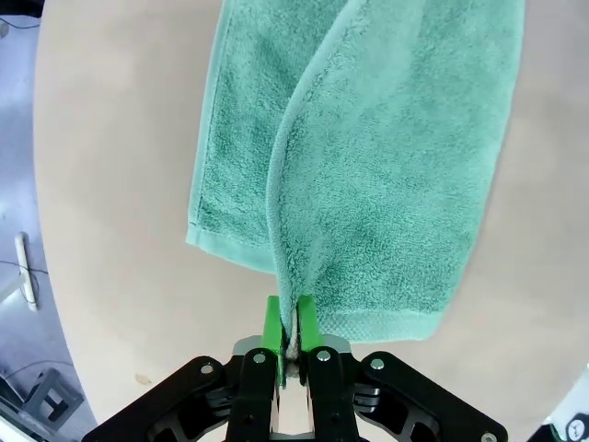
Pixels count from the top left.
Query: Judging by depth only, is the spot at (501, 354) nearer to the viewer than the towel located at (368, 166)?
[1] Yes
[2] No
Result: [2]
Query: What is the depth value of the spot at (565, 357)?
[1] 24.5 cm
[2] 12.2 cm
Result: [1]
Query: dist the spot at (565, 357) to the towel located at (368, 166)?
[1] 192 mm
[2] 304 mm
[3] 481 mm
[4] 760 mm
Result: [2]
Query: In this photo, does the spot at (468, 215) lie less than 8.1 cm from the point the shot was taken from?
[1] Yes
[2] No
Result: [2]
